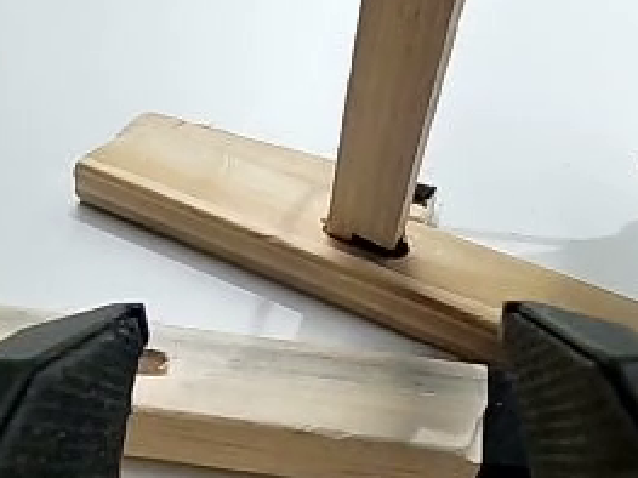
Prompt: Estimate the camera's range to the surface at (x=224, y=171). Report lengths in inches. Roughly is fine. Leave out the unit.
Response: 11

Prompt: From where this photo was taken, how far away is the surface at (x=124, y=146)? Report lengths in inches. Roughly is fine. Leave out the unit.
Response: 11

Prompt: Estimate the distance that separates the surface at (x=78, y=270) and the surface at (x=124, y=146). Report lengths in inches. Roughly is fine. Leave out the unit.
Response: 2

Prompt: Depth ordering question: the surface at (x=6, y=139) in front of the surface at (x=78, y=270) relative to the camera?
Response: no

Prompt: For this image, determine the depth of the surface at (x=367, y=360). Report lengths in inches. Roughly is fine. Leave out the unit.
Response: 8

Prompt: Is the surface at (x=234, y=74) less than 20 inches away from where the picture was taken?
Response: yes

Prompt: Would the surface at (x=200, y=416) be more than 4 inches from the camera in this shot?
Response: yes

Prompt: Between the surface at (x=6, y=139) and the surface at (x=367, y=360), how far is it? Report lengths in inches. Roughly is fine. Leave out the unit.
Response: 8

